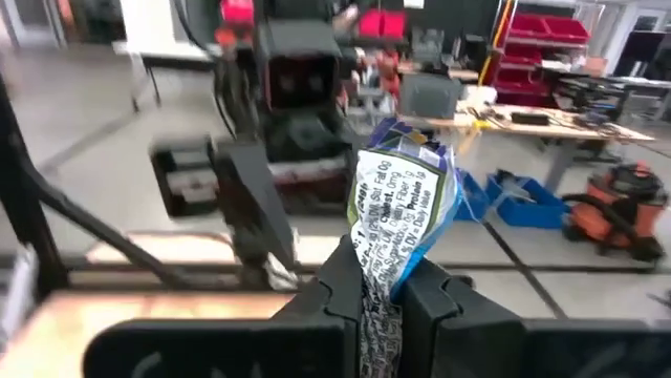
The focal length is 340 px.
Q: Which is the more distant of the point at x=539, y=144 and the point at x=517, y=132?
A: point at x=539, y=144
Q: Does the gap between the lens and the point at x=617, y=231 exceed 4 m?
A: No.
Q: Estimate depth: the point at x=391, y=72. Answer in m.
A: 2.08
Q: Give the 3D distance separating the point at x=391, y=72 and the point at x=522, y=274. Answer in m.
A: 1.49
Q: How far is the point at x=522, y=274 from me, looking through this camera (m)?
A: 2.10
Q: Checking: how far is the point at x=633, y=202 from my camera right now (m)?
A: 2.15
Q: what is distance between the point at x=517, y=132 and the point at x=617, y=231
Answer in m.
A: 0.96
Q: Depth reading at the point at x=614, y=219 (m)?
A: 2.22
